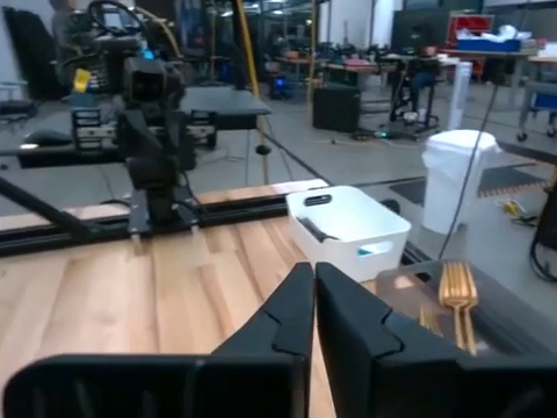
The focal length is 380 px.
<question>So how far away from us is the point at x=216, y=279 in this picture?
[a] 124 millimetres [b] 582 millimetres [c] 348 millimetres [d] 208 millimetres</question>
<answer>[b] 582 millimetres</answer>
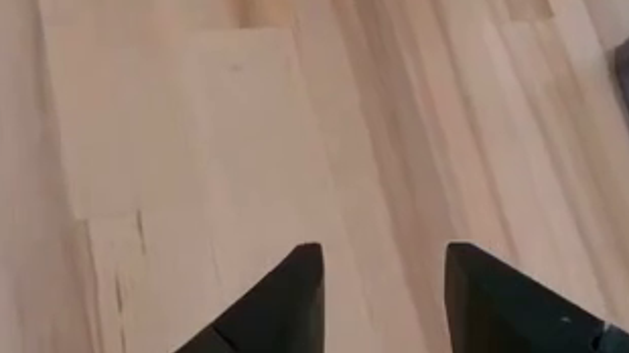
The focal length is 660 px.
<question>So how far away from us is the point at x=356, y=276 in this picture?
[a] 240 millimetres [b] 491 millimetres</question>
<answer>[a] 240 millimetres</answer>
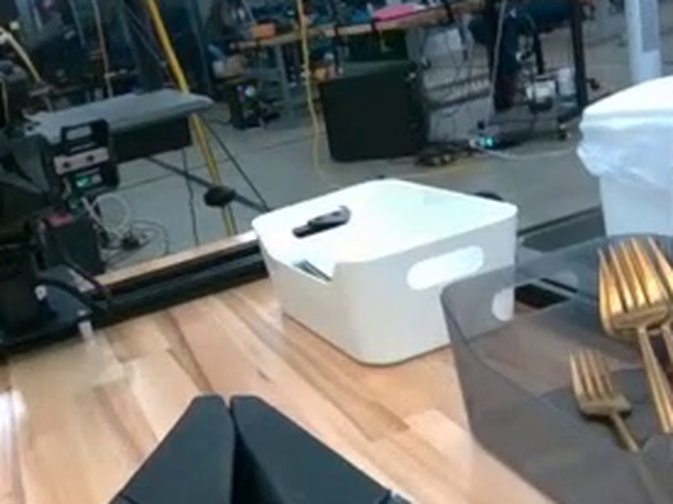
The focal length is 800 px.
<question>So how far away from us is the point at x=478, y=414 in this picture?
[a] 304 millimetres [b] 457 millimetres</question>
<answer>[b] 457 millimetres</answer>
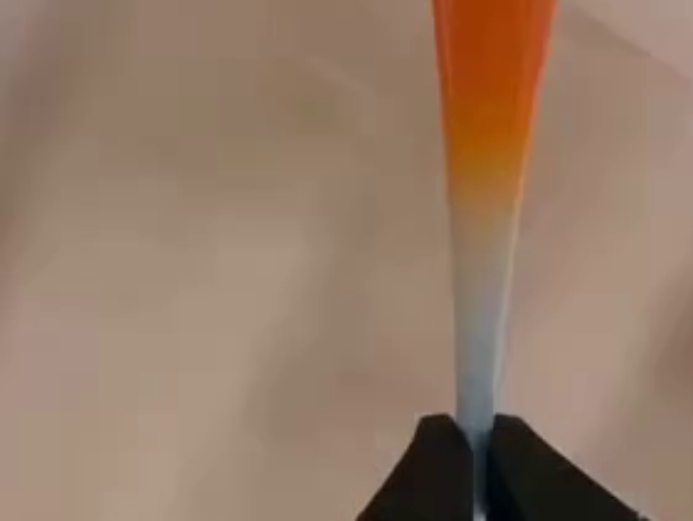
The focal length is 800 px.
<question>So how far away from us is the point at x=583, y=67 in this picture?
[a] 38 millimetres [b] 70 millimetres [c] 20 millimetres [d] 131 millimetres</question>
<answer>[d] 131 millimetres</answer>
